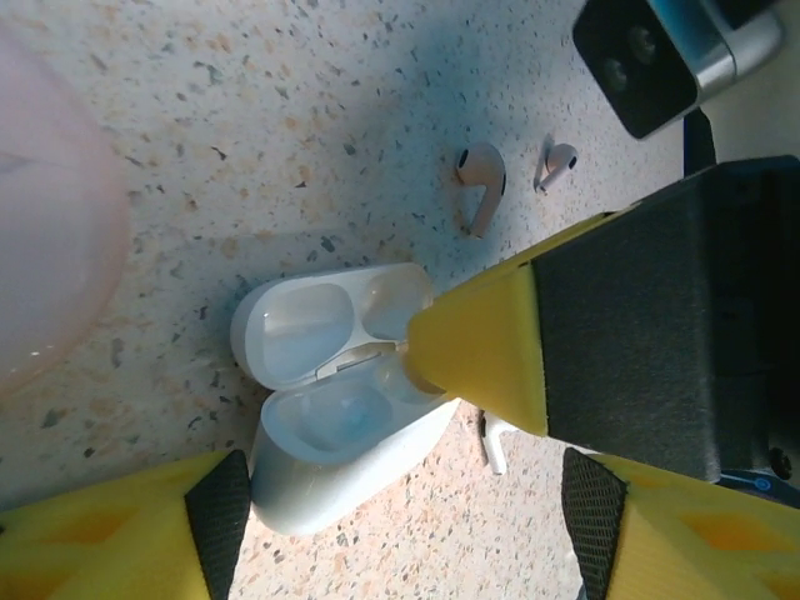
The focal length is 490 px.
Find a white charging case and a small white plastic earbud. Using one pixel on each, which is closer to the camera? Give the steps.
White charging case: at (345, 424), depth ≈ 10.2 cm
Small white plastic earbud: at (481, 168), depth ≈ 16.5 cm
Compare the depths: 10.2 < 16.5
Answer: white charging case
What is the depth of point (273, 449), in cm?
8.9
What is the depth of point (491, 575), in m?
0.205
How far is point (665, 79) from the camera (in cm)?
12.3
